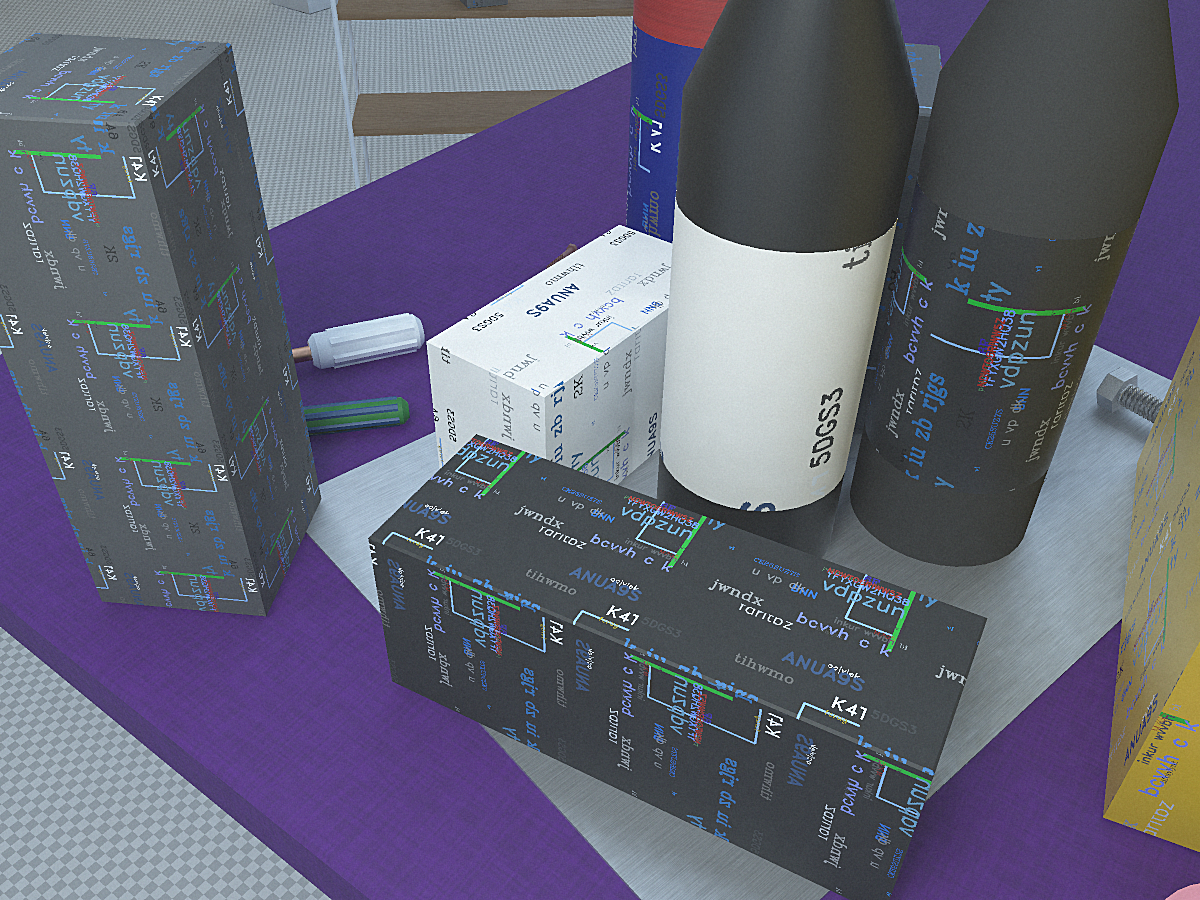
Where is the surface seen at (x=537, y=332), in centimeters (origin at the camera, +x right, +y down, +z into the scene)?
(-2.5, -4.8, 43.2)

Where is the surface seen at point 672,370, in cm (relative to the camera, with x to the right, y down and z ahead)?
(2.7, -3.0, 39.7)

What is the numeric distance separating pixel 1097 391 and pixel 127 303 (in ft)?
1.435

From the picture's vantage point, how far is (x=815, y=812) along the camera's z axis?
31.0 centimetres

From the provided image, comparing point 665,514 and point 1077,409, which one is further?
point 1077,409

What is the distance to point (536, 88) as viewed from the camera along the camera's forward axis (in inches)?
109.80

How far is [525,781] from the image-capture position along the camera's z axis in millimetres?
359

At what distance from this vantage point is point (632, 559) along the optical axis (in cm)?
33.7

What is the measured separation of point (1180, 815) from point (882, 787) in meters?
0.118

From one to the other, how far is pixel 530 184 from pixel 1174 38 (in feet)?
2.212

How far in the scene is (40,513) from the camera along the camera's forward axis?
0.460 metres

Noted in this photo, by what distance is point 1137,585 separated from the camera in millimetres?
407

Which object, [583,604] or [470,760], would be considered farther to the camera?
[470,760]

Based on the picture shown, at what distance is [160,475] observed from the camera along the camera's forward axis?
37.1cm

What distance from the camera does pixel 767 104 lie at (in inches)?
12.39

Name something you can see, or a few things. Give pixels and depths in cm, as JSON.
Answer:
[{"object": "box", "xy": [677, 659], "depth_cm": 30.5}]

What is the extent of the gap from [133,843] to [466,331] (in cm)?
90.6

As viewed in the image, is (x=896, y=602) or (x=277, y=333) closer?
(x=896, y=602)
